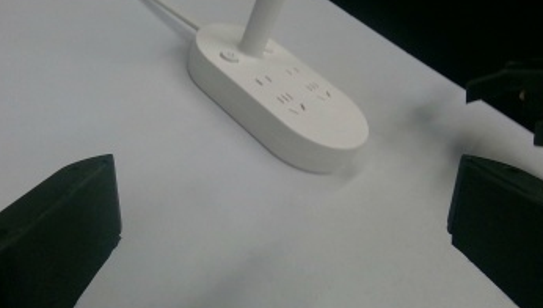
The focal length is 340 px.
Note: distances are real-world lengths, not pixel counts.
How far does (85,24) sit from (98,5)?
0.136 ft

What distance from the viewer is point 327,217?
0.802 ft

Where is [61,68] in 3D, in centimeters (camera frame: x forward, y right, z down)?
(24.1, -15.5, -6.3)

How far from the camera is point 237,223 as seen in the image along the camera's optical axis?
21.0cm

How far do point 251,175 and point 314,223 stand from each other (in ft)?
0.179

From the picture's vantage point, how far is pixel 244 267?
7.55 inches

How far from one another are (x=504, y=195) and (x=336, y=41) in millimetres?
456

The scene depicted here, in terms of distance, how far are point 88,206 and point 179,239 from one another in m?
0.122

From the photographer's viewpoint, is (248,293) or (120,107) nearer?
(248,293)

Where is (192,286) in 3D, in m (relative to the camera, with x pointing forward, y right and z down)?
(0.173, -0.040, 0.067)

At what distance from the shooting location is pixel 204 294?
173mm

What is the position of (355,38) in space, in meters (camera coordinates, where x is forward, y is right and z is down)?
(0.534, 0.131, -0.181)

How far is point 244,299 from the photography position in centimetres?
18.0

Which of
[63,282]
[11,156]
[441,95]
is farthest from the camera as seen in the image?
[441,95]

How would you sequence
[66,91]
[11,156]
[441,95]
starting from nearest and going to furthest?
[11,156] → [66,91] → [441,95]

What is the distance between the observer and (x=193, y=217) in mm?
200

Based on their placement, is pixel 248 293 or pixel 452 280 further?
pixel 452 280

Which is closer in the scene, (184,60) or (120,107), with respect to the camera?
(120,107)

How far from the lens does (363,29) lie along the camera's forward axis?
58.1 centimetres

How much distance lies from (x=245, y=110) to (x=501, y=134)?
40.5 cm

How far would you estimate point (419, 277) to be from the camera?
0.790ft

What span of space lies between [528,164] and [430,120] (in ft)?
0.471

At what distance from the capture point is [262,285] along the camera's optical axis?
19.0 cm
